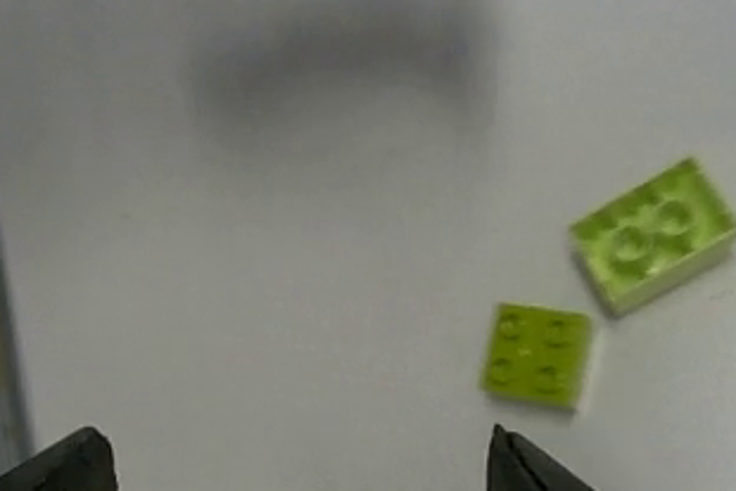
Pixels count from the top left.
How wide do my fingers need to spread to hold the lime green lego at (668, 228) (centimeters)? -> My estimate is 4.7 centimeters.
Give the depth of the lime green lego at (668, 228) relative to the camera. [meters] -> Roughly 0.307 meters.
